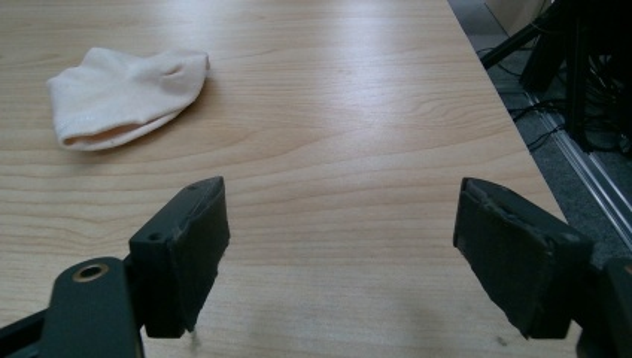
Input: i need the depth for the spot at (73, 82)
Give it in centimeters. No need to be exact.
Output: Approximately 20 cm.
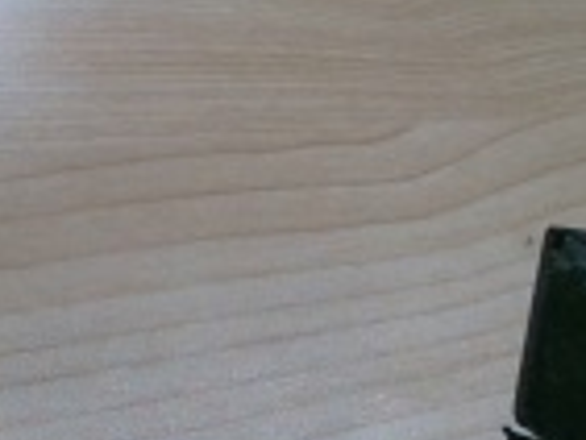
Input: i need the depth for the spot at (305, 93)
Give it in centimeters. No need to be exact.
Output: Approximately 19 cm.
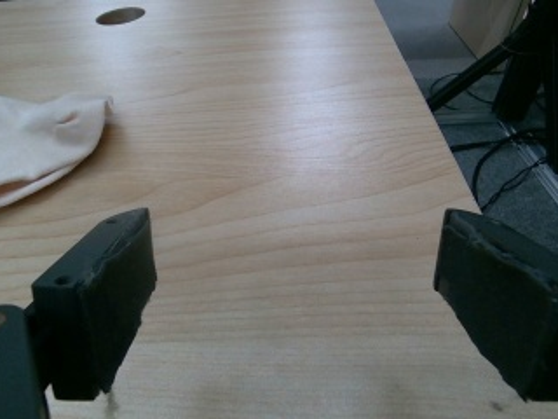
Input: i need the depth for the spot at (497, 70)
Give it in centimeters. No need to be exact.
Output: Approximately 146 cm.
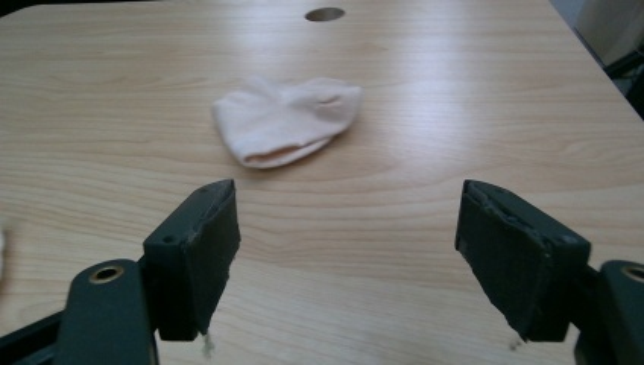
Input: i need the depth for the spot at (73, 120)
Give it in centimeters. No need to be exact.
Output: Approximately 28 cm.
